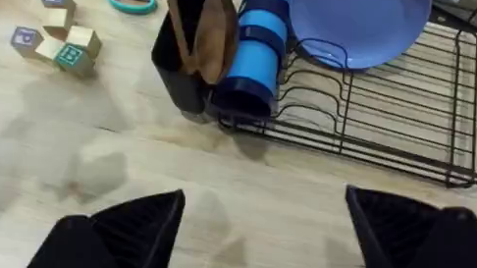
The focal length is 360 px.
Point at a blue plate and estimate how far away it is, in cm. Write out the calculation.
Position in the image: (370, 23)
Edge pixels: (293, 30), (422, 30)
Span in the image = 422 - 293 = 129 px
True span ≈ 16.7 cm
Depth = focal length * true span / span in the image = 360 * 16.7 / 129 = 46.6 cm
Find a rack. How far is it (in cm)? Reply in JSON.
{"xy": [400, 116], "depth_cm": 53.4}
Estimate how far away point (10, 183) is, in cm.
45.3
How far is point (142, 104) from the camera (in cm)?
50.4
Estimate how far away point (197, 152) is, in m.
0.49
